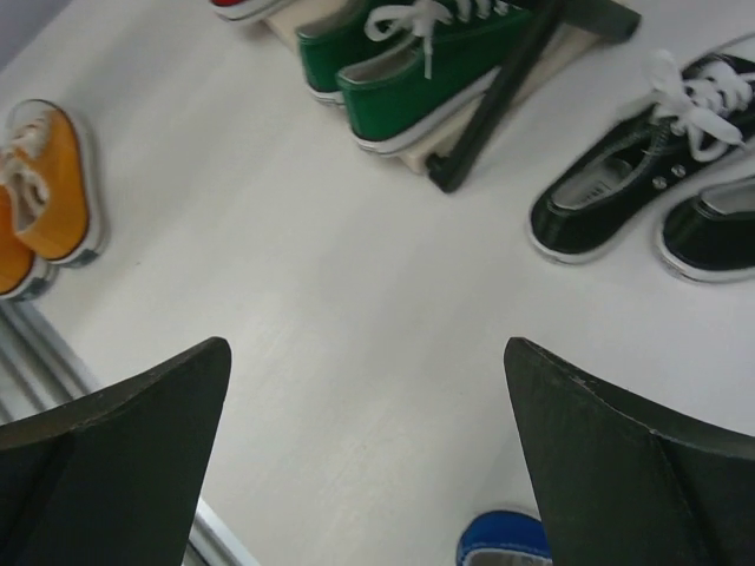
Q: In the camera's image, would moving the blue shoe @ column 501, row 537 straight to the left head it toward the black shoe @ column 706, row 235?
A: No
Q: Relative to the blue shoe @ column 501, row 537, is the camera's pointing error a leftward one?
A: Yes
